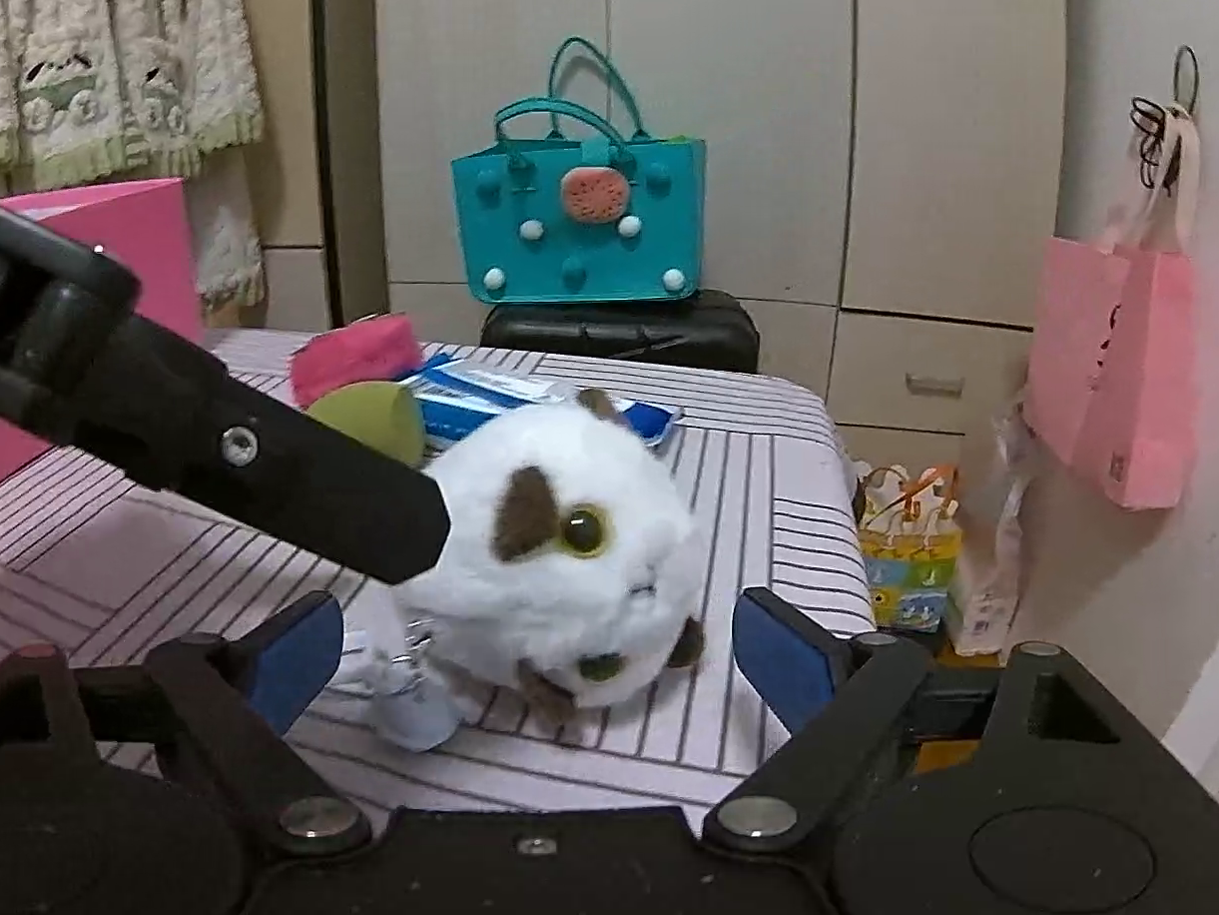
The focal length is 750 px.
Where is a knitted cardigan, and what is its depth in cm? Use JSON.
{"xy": [99, 33], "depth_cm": 83.4}
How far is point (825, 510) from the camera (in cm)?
27.2
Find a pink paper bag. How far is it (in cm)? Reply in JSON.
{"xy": [1118, 371], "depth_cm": 60.8}
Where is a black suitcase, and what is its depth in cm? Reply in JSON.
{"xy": [618, 333], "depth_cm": 89.6}
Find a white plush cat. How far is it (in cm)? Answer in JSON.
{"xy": [558, 552], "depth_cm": 14.8}
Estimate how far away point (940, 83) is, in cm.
86.1
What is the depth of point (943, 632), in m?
1.078
